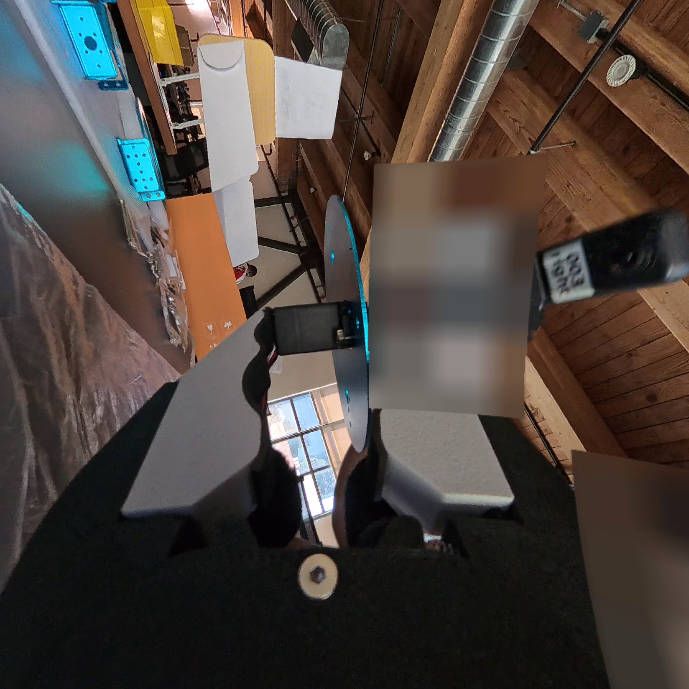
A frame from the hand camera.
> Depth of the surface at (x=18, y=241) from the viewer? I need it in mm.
About 122 mm from the camera.
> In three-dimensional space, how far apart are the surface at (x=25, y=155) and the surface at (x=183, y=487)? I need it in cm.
17.9 cm or so.
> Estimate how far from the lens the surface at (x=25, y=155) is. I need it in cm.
Around 14.3 cm.
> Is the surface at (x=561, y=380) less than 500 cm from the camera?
Yes.
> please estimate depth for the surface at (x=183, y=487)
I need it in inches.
Around 2.5 in.
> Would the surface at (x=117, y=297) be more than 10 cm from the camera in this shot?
Yes.
